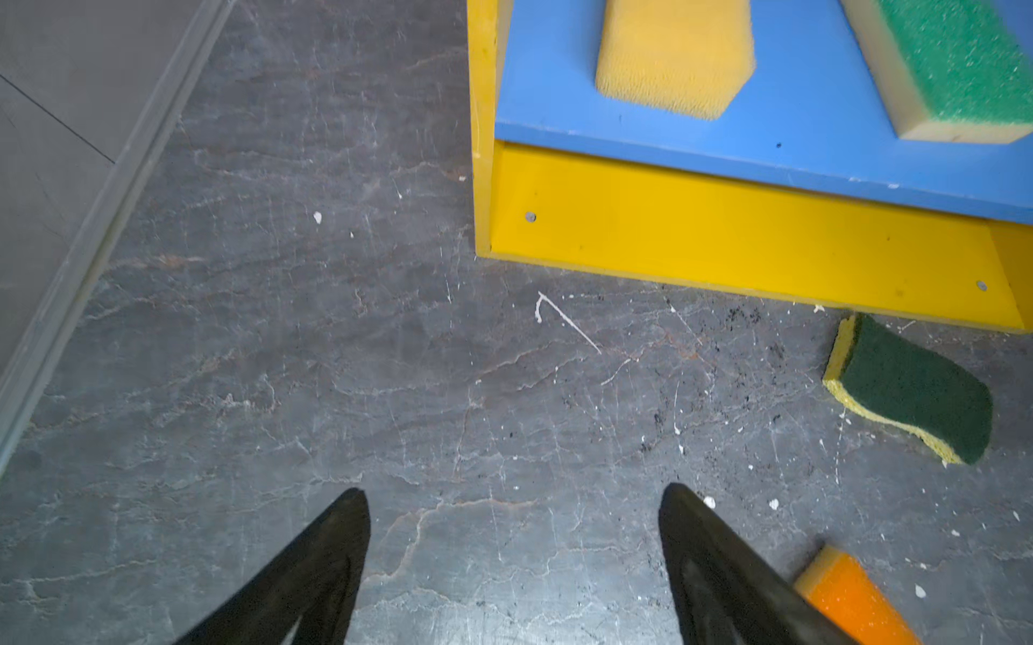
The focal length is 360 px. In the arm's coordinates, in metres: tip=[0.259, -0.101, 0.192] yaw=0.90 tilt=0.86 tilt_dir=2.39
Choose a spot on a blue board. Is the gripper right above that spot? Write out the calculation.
Blue board: pixel (808, 104)
Spot straight below the gripper: (490, 483)
Error right in the picture ≈ 0.170 m
Error up in the picture ≈ 0.185 m
Picture right, in the arm's axes = (cos(yaw), sin(yaw)) = (cos(0.90), sin(0.90)) = (0.622, 0.783)
Picture up, in the arm's axes = (-sin(yaw), cos(yaw)) = (-0.783, 0.622)
Move = error right * picture right + error up * picture up = 0.170 * (0.622, 0.783) + 0.185 * (-0.783, 0.622) = (-0.039, 0.248) m
Target = tip + move = (0.259, -0.101) + (-0.039, 0.248) = (0.220, 0.147) m
Length of the move = sqrt((-0.039)^2 + 0.248^2) = 0.251 m
Lined up (within 0.02 m)? 0.251 >= 0.02, so no
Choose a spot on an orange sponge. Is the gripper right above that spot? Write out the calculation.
Orange sponge: pixel (837, 587)
Spot straight below the gripper: (490, 483)
Error right in the picture ≈ 0.230 m
Error up in the picture ≈ -0.061 m
Picture right, in the arm's axes = (cos(yaw), sin(yaw)) = (cos(0.90), sin(0.90)) = (0.622, 0.783)
Picture up, in the arm's axes = (-sin(yaw), cos(yaw)) = (-0.783, 0.622)
Move = error right * picture right + error up * picture up = 0.230 * (0.622, 0.783) + (-0.061) * (-0.783, 0.622) = (0.191, 0.142) m
Target = tip + move = (0.259, -0.101) + (0.191, 0.142) = (0.450, 0.041) m
Length of the move = sqrt(0.191^2 + 0.142^2) = 0.238 m
Lined up (within 0.02 m)? 0.238 >= 0.02, so no
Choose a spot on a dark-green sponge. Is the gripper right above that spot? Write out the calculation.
Dark-green sponge: pixel (898, 384)
Spot straight below the gripper: (490, 483)
Error right in the picture ≈ 0.320 m
Error up in the picture ≈ 0.064 m
Picture right, in the arm's axes = (cos(yaw), sin(yaw)) = (cos(0.90), sin(0.90)) = (0.622, 0.783)
Picture up, in the arm's axes = (-sin(yaw), cos(yaw)) = (-0.783, 0.622)
Move = error right * picture right + error up * picture up = 0.320 * (0.622, 0.783) + 0.064 * (-0.783, 0.622) = (0.149, 0.290) m
Target = tip + move = (0.259, -0.101) + (0.149, 0.290) = (0.408, 0.189) m
Length of the move = sqrt(0.149^2 + 0.290^2) = 0.326 m
Lined up (within 0.02 m)? 0.326 >= 0.02, so no
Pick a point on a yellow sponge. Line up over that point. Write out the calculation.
Yellow sponge: pixel (676, 52)
Spot straight below the gripper: (490, 483)
Error right in the picture ≈ 0.078 m
Error up in the picture ≈ 0.178 m
Picture right, in the arm's axes = (cos(yaw), sin(yaw)) = (cos(0.90), sin(0.90)) = (0.622, 0.783)
Picture up, in the arm's axes = (-sin(yaw), cos(yaw)) = (-0.783, 0.622)
Move = error right * picture right + error up * picture up = 0.078 * (0.622, 0.783) + 0.178 * (-0.783, 0.622) = (-0.091, 0.172) m
Target = tip + move = (0.259, -0.101) + (-0.091, 0.172) = (0.168, 0.071) m
Length of the move = sqrt((-0.091)^2 + 0.172^2) = 0.195 m
Lined up already (within 0.02 m)? 0.195 >= 0.02, so no
